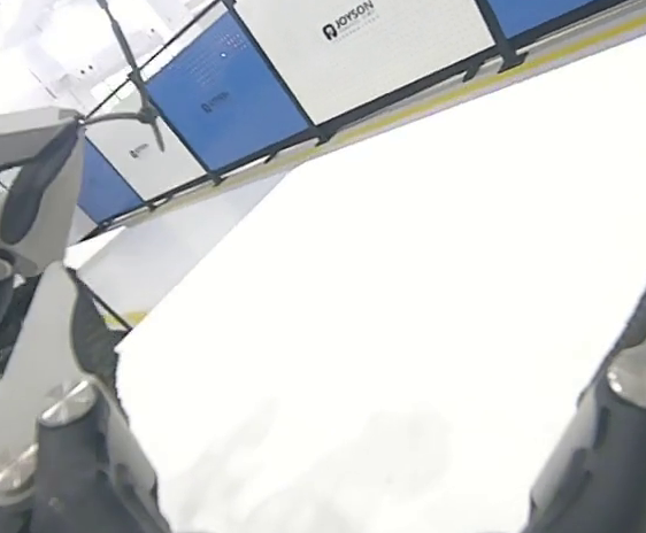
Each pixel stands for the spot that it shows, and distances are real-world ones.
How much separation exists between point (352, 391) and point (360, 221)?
0.213m

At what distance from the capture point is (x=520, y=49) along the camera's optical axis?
2.320m

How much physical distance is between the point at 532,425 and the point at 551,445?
0.013m

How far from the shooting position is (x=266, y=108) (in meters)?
3.295

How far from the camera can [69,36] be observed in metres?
7.090

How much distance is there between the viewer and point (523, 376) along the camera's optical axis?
0.238 meters

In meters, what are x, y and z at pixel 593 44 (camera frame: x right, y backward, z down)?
(1.109, -1.959, -0.905)

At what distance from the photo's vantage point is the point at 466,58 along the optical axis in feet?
8.096

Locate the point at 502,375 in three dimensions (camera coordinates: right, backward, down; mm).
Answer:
(89, -246, 51)

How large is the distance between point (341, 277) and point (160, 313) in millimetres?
292

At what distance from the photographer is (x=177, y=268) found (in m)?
2.781

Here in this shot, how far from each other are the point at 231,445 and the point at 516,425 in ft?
0.617

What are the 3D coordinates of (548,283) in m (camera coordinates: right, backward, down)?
(0.127, -0.275, 0.008)

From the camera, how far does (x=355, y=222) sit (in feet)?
1.597

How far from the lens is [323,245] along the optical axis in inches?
19.45

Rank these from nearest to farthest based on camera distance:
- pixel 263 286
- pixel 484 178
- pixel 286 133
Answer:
pixel 484 178 → pixel 263 286 → pixel 286 133

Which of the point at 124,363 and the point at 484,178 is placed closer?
the point at 484,178

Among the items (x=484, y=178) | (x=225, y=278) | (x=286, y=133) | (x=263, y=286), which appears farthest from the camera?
(x=286, y=133)

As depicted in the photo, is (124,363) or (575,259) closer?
(575,259)

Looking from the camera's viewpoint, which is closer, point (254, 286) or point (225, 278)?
point (254, 286)

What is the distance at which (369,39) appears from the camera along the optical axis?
2.645 metres

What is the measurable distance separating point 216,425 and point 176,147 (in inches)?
149.18

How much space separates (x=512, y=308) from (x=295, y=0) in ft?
9.234
